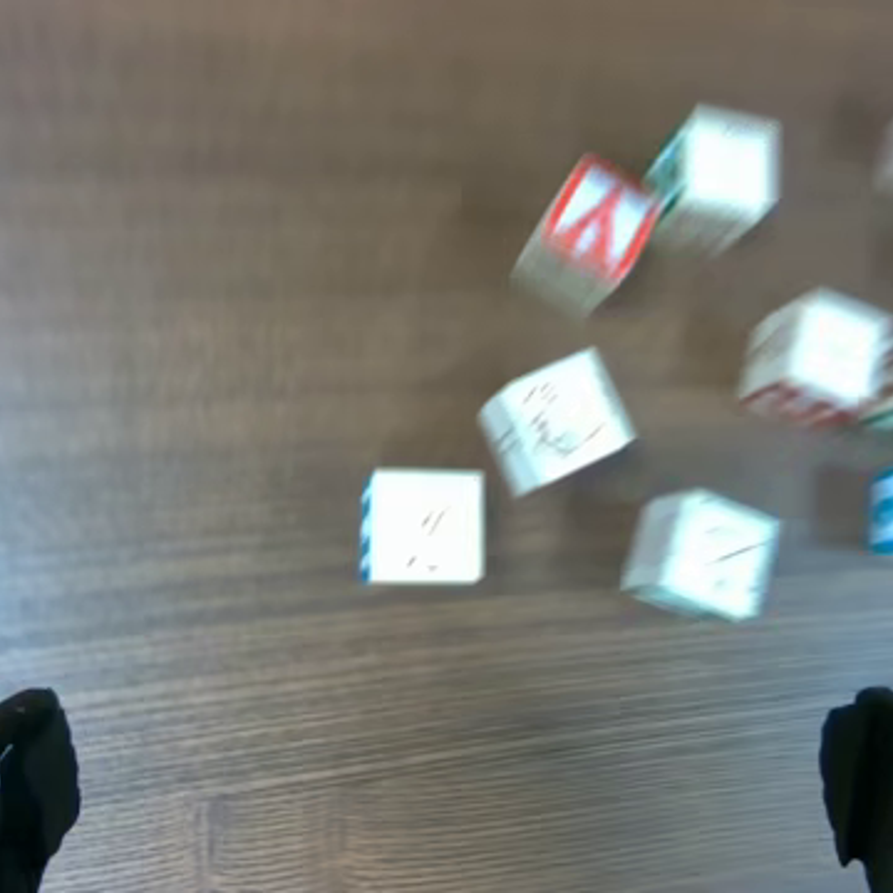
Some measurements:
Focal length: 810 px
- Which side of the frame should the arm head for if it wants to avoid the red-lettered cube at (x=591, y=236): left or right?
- left
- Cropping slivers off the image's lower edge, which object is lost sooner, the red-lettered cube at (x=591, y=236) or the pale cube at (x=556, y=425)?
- the pale cube
